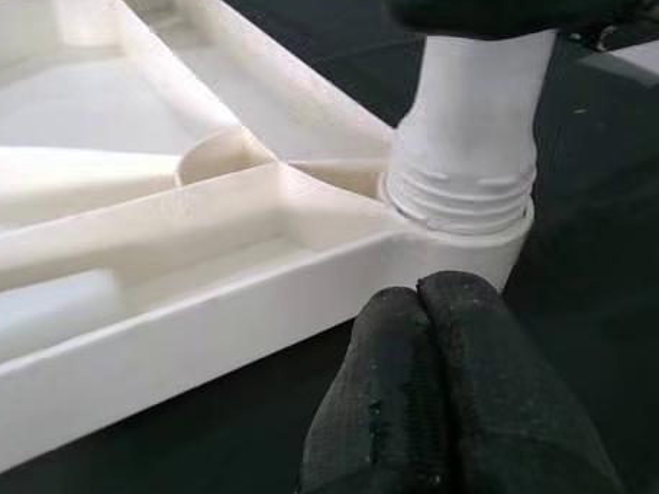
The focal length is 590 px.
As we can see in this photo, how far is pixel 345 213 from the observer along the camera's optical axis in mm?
201

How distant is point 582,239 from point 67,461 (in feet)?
0.687

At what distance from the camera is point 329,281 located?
18.6 cm

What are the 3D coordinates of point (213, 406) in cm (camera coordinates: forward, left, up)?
(18.6, 3.5, -4.9)

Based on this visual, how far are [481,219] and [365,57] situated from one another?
8.74 inches

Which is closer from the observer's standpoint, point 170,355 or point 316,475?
point 316,475

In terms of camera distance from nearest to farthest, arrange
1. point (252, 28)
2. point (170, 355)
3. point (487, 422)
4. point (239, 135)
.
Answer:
1. point (487, 422)
2. point (170, 355)
3. point (239, 135)
4. point (252, 28)

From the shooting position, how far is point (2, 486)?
16.5cm

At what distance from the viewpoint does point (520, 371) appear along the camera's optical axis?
0.217 ft

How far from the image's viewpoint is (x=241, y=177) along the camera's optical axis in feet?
0.659

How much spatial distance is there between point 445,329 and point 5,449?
13.1 cm

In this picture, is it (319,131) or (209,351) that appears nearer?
(209,351)

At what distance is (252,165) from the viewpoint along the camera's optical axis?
227mm

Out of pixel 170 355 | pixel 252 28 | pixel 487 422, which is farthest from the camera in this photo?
pixel 252 28

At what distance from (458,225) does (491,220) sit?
1.2 centimetres

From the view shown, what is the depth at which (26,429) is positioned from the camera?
6.13 inches

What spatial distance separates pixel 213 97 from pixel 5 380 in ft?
0.507

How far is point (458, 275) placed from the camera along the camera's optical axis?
91 mm

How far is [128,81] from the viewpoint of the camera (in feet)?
1.067

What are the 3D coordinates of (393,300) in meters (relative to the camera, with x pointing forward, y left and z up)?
(0.088, -0.010, -0.008)

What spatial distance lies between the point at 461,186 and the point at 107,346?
0.369 feet

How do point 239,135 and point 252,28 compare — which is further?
point 252,28

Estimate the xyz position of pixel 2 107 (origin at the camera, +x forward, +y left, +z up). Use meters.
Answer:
(0.301, 0.157, 0.067)
